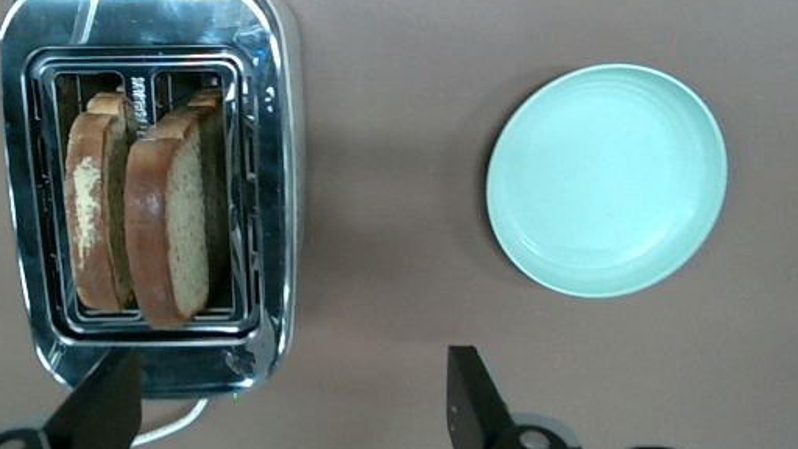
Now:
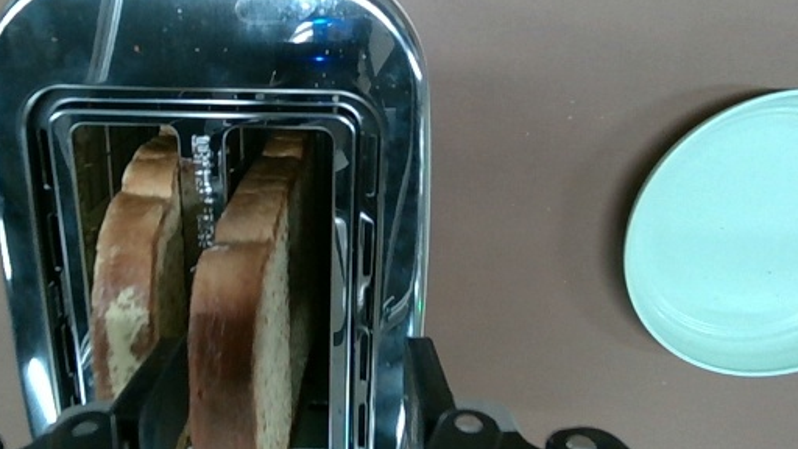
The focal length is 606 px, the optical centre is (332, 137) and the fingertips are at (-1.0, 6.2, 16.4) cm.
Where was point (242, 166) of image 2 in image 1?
[168, 104]
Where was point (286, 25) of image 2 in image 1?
[188, 4]
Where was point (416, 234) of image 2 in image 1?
[281, 141]
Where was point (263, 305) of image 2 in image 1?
[175, 175]
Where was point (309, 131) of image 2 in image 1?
[212, 79]
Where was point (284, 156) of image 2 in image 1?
[202, 105]
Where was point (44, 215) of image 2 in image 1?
[35, 138]
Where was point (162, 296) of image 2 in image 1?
[110, 170]
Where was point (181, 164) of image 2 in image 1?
[125, 99]
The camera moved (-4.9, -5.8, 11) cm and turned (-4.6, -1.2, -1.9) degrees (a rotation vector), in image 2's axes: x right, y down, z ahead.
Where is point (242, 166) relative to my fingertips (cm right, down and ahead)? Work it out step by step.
In image 1: (168, 104)
Lens distortion: small
Without the rotation = (168, 104) rotated by (4.6, 1.2, 1.9) degrees = (182, 50)
Disparity in y = 50 − 166 = -116 px
Pixels from centre = 50 − 137 = -87 px
Depth = (focal length × move down − pixels from centre × move ahead) / disparity = (606 × (-5.8) − (-87) × 11) / (-116) = (-3514.8 − (-957)) / (-116) = -2557.8 / (-116) = 22.1 cm
Right of the camera = (x − centre x) × depth / focal length = (242 − 332) × 22.1 / 606 = -3.3 cm
Down from the camera = (y − centre y) × depth / focal length = (166 − 137) × 22.1 / 606 = 1.1 cm
From the fingertips = (right, down, depth) − fingertips = (-3.3, 1.1, 22.1) − (-1.0, 6.2, 16.4) = (-2.3, -5.1, 5.7) cm
Would the fingertips close on that exact spot? no
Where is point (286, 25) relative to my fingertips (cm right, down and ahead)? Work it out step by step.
In image 1: (188, 4)
Lens distortion: small
Without the rotation = (188, 4) rotated by (4.6, 1.2, 1.9) degrees = (204, -52)
Disparity in x = 204 − 286 = -82 px
Pixels from centre = 204 − 332 = -128 px
Depth = (focal length × move right − pixels from centre × move ahead) / disparity = (606 × (-4.9) − (-128) × 11) / (-82) = (-2969.4 − (-1408)) / (-82) = -1561.4 / (-82) = 19.0 cm
Right of the camera = (x − centre x) × depth / focal length = (286 − 332) × 19.0 / 606 = -1.4 cm
Down from the camera = (y − centre y) × depth / focal length = (25 − 137) × 19.0 / 606 = -3.5 cm
From the fingertips = (right, down, depth) − fingertips = (-1.4, -3.5, 19.0) − (-1.0, 6.2, 16.4) = (-0.4, -9.7, 2.6) cm
Would the fingertips close on that exact spot? no
